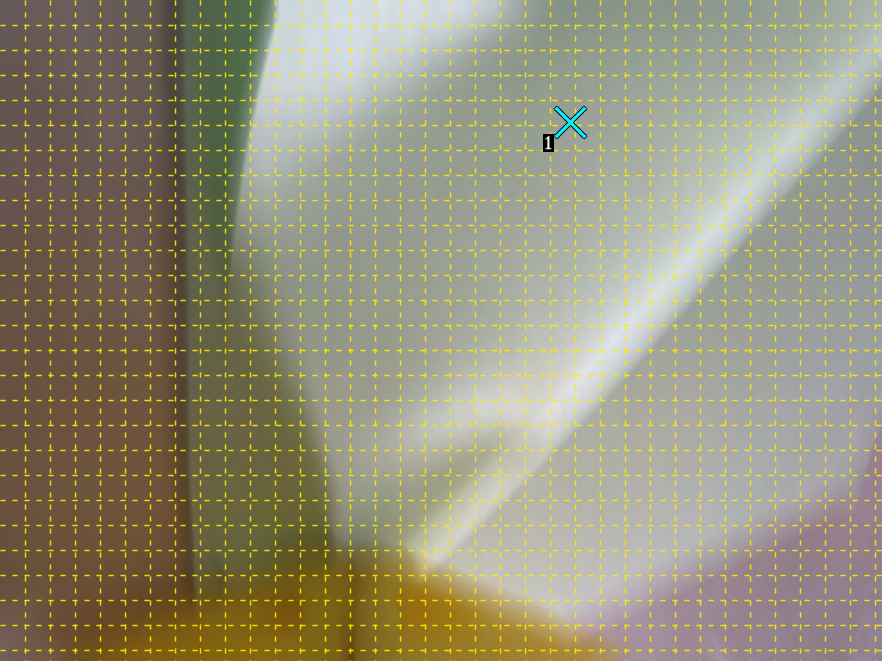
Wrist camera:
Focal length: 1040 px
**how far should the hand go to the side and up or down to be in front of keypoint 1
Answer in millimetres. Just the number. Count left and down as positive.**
-17, -44

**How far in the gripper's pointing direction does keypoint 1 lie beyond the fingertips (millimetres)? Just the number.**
8

